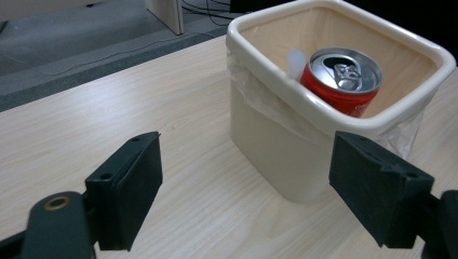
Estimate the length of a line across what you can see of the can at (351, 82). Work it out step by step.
Actual span ≈ 5.4 cm
Edge pixels: (312, 56), (373, 97)
Apparent span = √((373 − 312)² + (97 − 56)²) = 73 px
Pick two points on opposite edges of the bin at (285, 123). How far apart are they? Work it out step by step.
Actual span ≈ 19.1 cm
Edge pixels: (228, 54), (411, 146)
Apparent span = √((411 − 228)² + (146 − 54)²) = 205 px
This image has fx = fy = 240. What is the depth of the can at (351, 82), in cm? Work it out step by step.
Depth = focal length × actual span ÷ apparent span = 240 × 5.4 ÷ 73 = 17.8 cm
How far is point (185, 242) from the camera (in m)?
0.236
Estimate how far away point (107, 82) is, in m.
0.385
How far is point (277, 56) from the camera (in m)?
0.289
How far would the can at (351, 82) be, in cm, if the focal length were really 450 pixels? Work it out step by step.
Depth = focal length × actual span ÷ apparent span = 450 × 5.4 ÷ 73 = 33.3 cm
